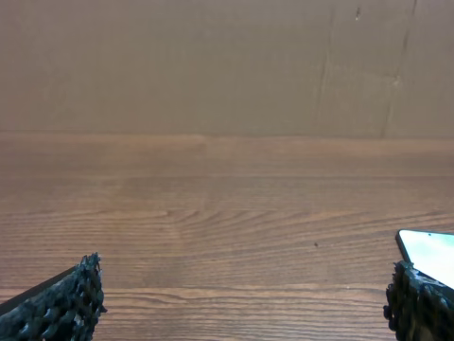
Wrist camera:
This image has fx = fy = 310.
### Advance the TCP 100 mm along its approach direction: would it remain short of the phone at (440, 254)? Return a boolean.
True

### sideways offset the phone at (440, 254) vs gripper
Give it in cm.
Looks like 21 cm right.

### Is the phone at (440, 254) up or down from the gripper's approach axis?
Move the gripper down.

